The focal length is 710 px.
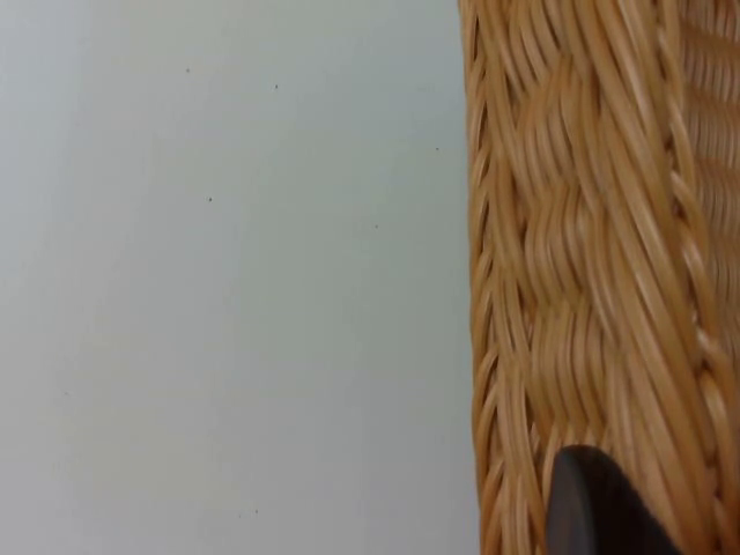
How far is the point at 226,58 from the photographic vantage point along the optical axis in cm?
25.8

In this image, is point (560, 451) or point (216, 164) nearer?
point (560, 451)

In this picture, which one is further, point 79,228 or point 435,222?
point 435,222

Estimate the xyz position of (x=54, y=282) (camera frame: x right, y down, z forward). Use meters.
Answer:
(-0.097, -0.002, 0.217)

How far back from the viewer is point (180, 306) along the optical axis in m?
0.233

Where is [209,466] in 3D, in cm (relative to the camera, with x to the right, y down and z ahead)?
(-5.3, 5.7, 22.9)

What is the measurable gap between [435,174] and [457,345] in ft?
0.234

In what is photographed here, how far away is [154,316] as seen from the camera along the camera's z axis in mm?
229

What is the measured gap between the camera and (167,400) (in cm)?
22.6

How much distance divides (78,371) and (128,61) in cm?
10.5

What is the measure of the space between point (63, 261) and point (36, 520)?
76 mm

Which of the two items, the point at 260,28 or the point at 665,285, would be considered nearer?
the point at 665,285

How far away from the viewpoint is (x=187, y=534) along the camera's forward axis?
0.728 ft

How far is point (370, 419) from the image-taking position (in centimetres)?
25.8

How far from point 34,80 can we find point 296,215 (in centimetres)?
9.4

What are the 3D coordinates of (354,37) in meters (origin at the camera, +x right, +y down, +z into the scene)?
(-0.008, -0.102, 0.287)

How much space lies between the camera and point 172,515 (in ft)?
0.724

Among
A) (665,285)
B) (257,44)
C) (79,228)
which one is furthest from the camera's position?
(257,44)

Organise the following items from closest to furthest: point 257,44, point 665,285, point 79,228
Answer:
point 665,285 < point 79,228 < point 257,44

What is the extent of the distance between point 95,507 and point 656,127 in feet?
0.600

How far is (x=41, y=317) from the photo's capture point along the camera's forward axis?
213mm

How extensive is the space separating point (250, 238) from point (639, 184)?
159mm

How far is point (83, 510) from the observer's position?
0.687 feet
